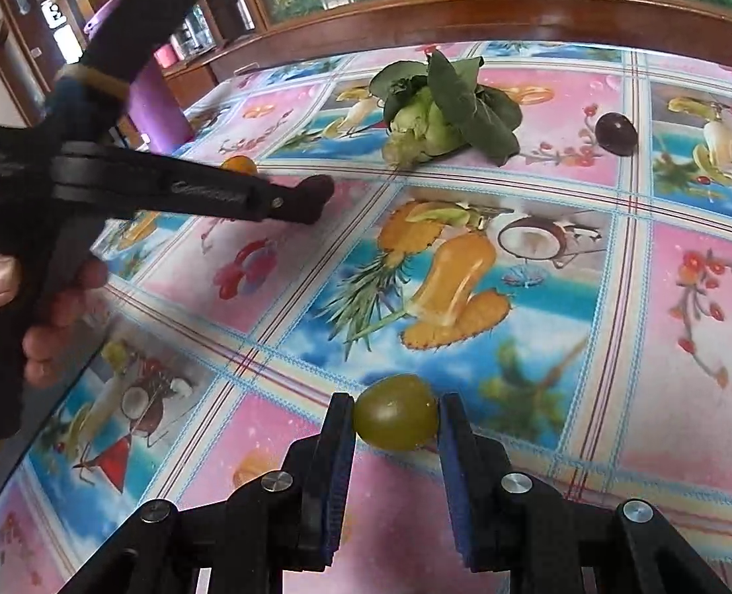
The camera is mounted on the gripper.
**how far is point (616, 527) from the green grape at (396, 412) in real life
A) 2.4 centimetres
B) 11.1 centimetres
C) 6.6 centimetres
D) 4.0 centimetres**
C)

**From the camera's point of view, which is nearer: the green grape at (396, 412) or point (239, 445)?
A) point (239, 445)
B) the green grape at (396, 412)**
B)

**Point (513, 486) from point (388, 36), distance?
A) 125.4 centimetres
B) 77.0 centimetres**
A)

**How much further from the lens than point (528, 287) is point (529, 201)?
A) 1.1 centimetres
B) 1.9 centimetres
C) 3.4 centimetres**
C)

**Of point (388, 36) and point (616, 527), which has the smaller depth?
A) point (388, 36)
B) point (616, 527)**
B)

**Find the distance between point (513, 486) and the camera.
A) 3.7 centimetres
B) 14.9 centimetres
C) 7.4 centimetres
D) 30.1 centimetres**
C)

